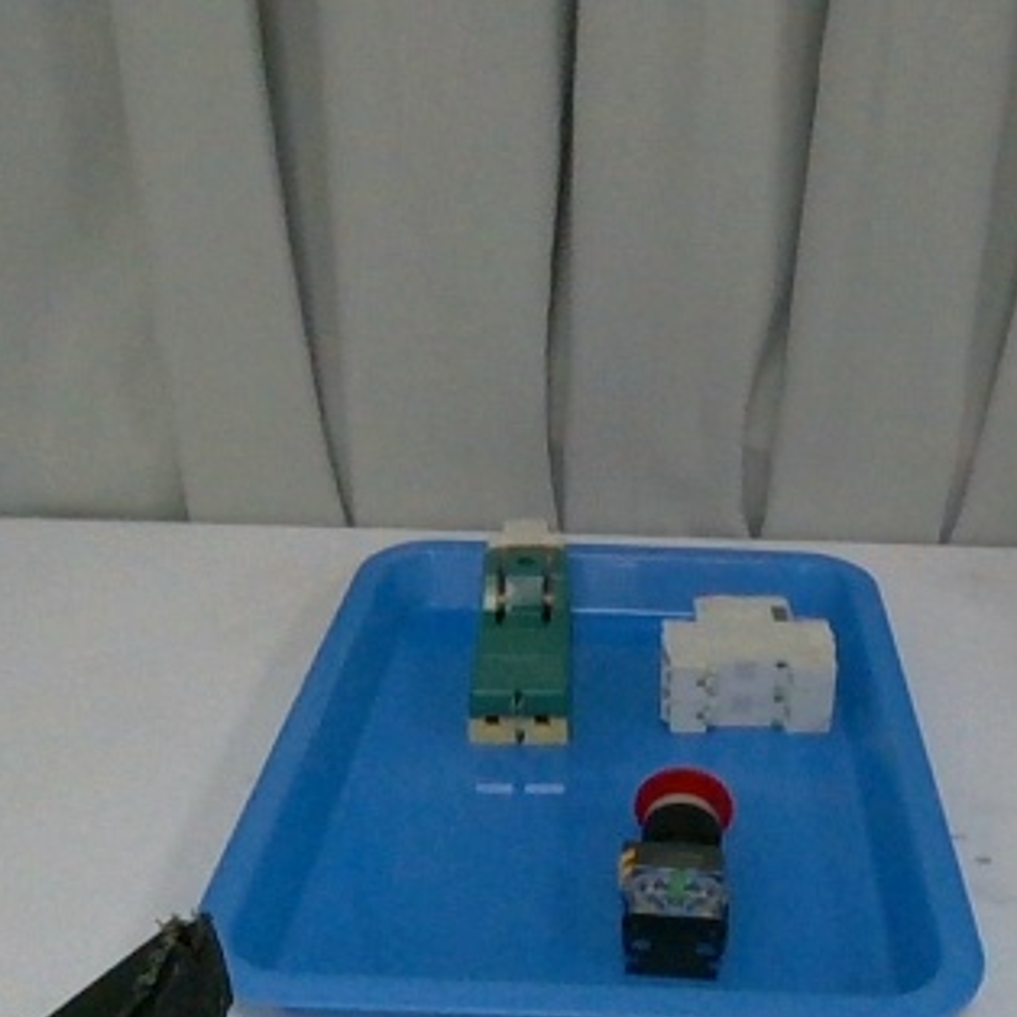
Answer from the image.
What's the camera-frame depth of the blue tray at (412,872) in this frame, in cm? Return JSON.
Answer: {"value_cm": 50}
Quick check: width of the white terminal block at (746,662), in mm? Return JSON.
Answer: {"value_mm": 76}
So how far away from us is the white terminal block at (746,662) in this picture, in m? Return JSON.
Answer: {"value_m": 0.58}
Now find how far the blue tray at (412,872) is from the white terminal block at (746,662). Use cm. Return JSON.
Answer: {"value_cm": 18}
